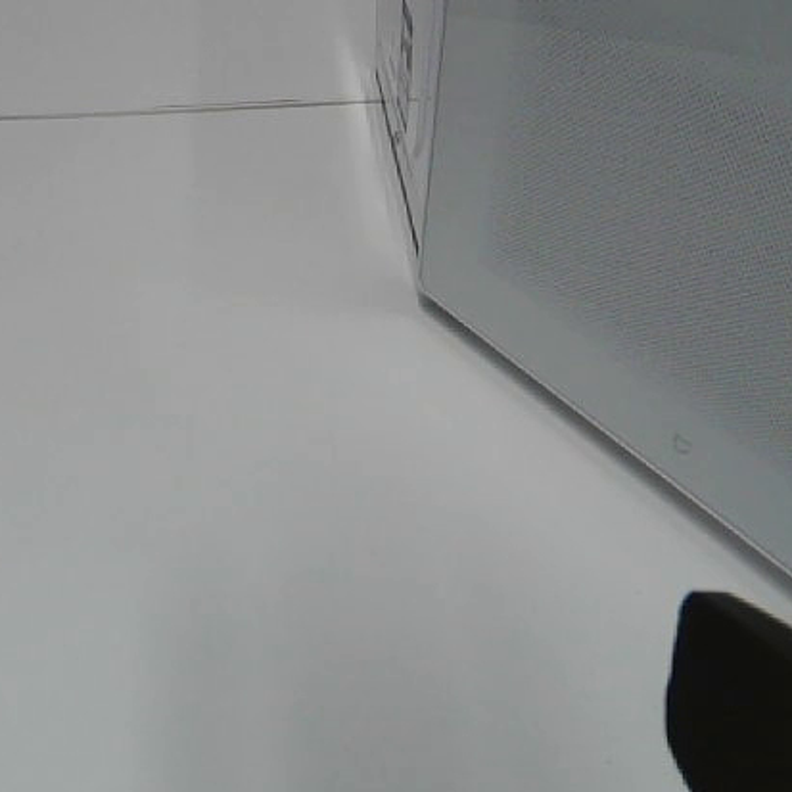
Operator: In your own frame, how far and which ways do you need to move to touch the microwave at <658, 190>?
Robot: right: 144 mm / up: 25 mm / forward: 266 mm
